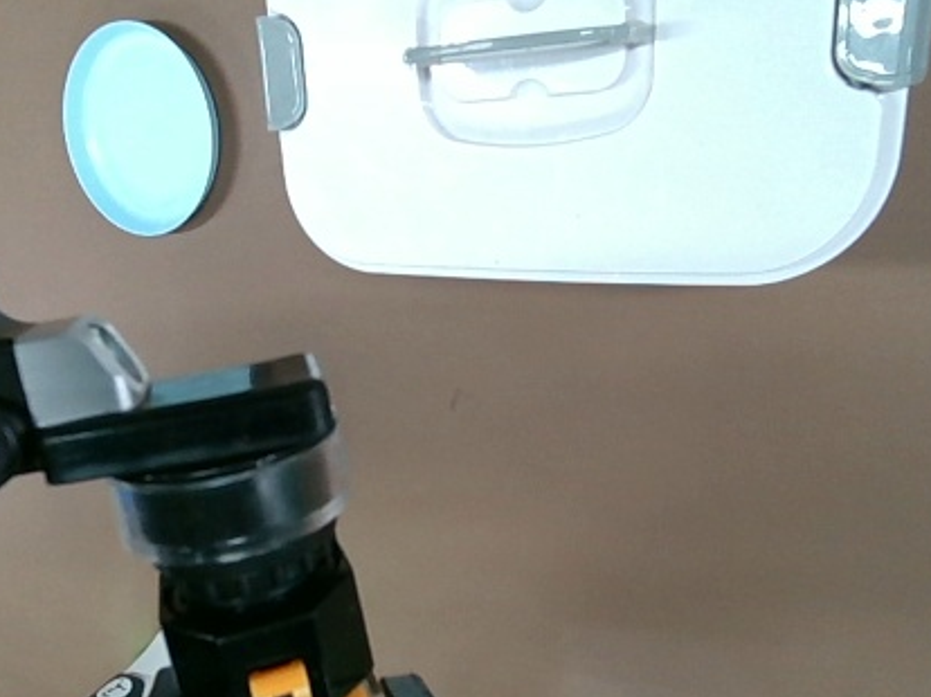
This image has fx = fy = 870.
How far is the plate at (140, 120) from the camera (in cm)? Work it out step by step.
Actual size ≈ 18.2 cm
Opposite edges: (141, 23), (141, 234)
Size in the image = 234 - 23 = 211 px
Distance from the camera = focal length * actual size / size in the image = 870 * 18.2 / 211 = 75.0 cm
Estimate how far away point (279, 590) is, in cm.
11.5
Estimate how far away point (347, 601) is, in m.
0.12
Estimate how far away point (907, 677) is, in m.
0.58
